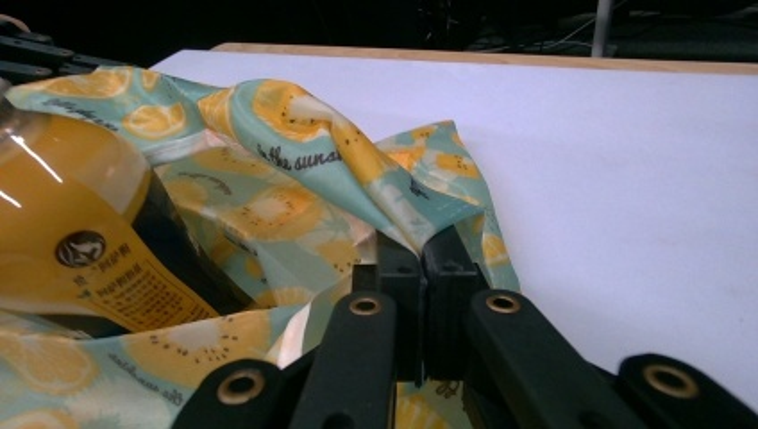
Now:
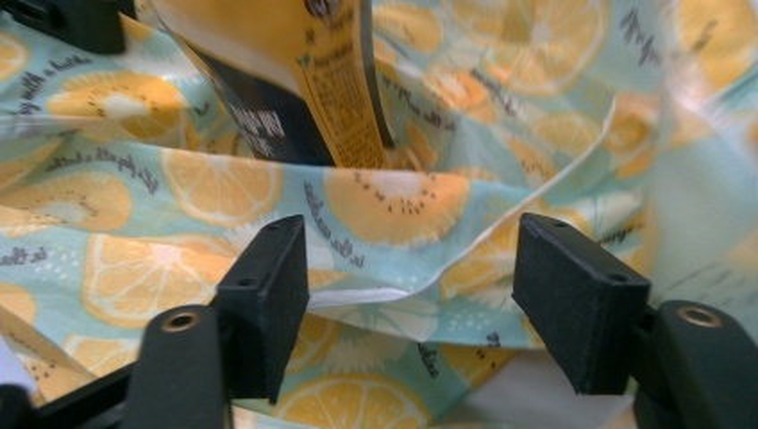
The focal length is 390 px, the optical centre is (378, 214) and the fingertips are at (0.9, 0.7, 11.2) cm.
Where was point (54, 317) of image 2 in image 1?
out of view
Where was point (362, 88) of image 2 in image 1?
[171, 288]
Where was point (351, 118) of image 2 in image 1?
[166, 314]
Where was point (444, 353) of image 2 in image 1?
out of view
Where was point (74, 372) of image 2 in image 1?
out of view
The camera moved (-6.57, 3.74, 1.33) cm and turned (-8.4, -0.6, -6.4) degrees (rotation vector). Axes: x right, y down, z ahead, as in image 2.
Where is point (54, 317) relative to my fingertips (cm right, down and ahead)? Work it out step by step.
Same point in image 1: out of view, so can't triangulate
Depth ≈ 10.6 cm
Right of the camera = (x − centre x) × depth ÷ focal length = (54 − 378) × 10.6 ÷ 390 = -8.8 cm
Down from the camera = (y − centre y) × depth ÷ focal length = (317 − 214) × 10.6 ÷ 390 = 2.8 cm
Offset = (right, down, depth) − fingertips = (-8.8, 2.8, 10.6) − (0.9, 0.7, 11.2) = (-9.7, 2.1, -0.6) cm
Between the fingers? no
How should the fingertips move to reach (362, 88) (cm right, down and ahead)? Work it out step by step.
Same point in image 1: (171, 288)
Lens distortion: small
Without the rotation = (171, 288) rotated by (8.4, 0.6, 6.4) degrees = (175, 207)
Shift in x = 175 − 362 = -187 px
Pixels from centre = 175 − 378 = -203 px
Depth = (focal length × move right − pixels from centre × move ahead) ÷ shift = (390 × (-6.57) − (-203) × 1.33) ÷ (-187) = (-2562.3 − (-269.99)) ÷ (-187) = -2292.31 ÷ (-187) = 12.3 cm
Right of the camera = (x − centre x) × depth ÷ focal length = (362 − 378) × 12.3 ÷ 390 = -0.5 cm
Down from the camera = (y − centre y) × depth ÷ focal length = (88 − 214) × 12.3 ÷ 390 = -4.0 cm
Offset = (right, down, depth) − fingertips = (-0.5, -4.0, 12.3) − (0.9, 0.7, 11.2) = (-1.4, -4.7, 1.1) cm
Between the fingers? no
